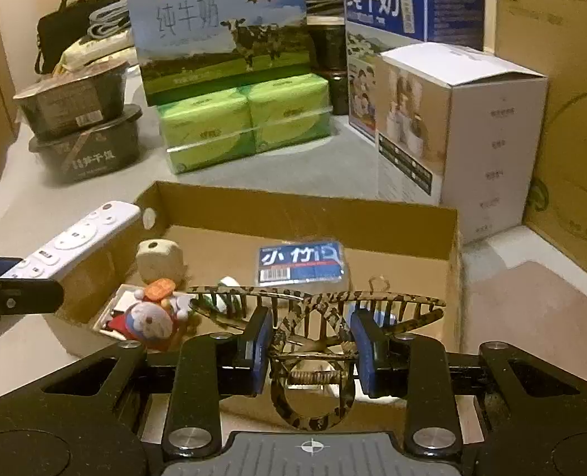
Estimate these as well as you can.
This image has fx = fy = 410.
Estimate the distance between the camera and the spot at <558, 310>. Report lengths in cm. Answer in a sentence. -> Measured from the camera, the spot at <558, 310> is 32.5 centimeters away.
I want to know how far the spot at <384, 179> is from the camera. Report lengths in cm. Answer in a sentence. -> From the lens, the spot at <384, 179> is about 46.4 centimeters away.
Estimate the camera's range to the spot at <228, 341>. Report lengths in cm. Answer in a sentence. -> The range from the camera to the spot at <228, 341> is 9.8 centimeters.
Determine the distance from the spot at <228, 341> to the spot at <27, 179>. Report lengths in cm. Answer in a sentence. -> A straight line from the spot at <228, 341> to the spot at <27, 179> would be 75.3 centimeters long.
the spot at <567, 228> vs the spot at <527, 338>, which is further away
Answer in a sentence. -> In this photo, of the spot at <567, 228> and the spot at <527, 338>, the more distant one is the spot at <567, 228>.
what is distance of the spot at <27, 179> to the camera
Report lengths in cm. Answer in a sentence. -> The scene depth at the spot at <27, 179> is 66.0 centimeters.
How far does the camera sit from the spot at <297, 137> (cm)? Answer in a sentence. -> Seen from the camera, the spot at <297, 137> lies at a depth of 63.0 centimeters.
